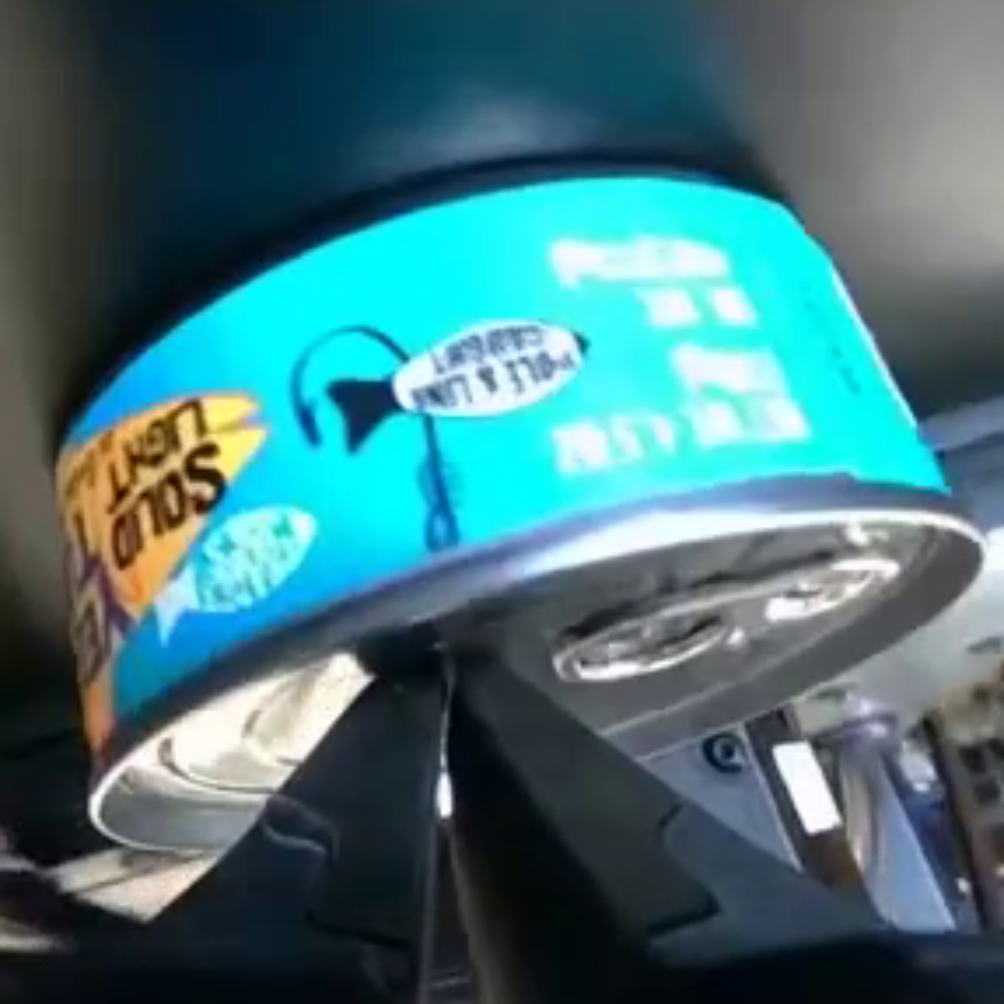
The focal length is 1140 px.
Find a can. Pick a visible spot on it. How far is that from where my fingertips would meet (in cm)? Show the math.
Where the fingertips would meet: pixel (467, 723), depth ≈ 10.9 cm
Can: pixel (522, 435), depth ≈ 8.6 cm
Ahead = object depth - fingertip depth = 8.6 - 10.9 = -2.3 cm
Right of the fingertips ≈ 0.2 cm
Down from the fingertips ≈ -2.6 cm
Total distance = sqrt(ahead^2 + right^2 + down^2) = sqrt((-2.3)^2 + 0.2^2 + (-2.6)^2) = 3.5 cm
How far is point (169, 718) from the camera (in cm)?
9.4
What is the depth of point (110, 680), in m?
0.100
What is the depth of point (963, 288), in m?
0.128
